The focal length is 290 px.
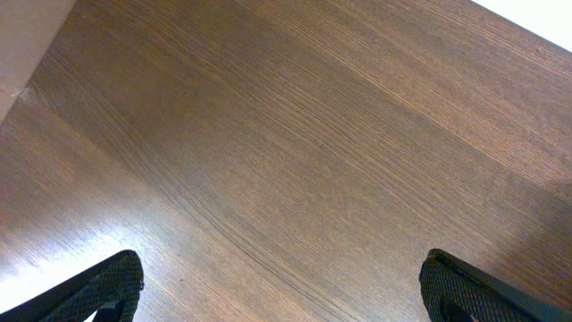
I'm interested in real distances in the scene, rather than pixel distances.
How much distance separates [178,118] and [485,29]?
1.334 feet

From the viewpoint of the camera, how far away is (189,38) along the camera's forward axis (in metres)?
0.402

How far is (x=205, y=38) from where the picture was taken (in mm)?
399

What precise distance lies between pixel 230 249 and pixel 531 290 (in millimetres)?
357

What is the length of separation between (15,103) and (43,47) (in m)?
0.094

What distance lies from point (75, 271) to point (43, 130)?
21.3cm

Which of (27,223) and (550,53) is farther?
(27,223)

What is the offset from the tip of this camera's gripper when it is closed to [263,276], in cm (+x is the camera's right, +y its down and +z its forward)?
(-3.0, 11.3, 27.4)

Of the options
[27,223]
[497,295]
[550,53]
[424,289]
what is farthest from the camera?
[27,223]

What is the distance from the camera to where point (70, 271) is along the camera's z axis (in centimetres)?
40.8

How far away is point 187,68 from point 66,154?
21.9cm

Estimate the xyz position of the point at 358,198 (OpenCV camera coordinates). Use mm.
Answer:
(88, 45, 359)

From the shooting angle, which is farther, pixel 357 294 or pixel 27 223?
pixel 27 223

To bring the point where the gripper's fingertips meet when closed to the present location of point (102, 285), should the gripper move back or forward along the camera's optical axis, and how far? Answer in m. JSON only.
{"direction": "back", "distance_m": 0.021}

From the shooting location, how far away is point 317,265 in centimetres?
36.1

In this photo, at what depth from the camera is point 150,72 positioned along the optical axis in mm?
407

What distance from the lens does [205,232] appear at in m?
0.383

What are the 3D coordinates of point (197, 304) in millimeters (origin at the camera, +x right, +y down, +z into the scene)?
(-117, 187, 379)

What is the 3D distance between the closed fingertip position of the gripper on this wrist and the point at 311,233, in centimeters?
27.6

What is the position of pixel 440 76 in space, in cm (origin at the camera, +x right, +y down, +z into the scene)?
(18.8, -10.5, 35.4)

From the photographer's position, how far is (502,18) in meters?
0.347

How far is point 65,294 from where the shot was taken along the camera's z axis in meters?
0.064

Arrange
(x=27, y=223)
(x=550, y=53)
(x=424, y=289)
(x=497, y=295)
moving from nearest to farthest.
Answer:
1. (x=497, y=295)
2. (x=424, y=289)
3. (x=550, y=53)
4. (x=27, y=223)

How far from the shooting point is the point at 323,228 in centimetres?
36.3

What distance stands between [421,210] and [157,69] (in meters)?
0.396

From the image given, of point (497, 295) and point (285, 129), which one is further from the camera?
point (285, 129)

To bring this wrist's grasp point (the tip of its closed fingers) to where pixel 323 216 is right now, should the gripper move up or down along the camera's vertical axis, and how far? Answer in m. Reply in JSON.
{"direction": "down", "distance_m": 0.034}
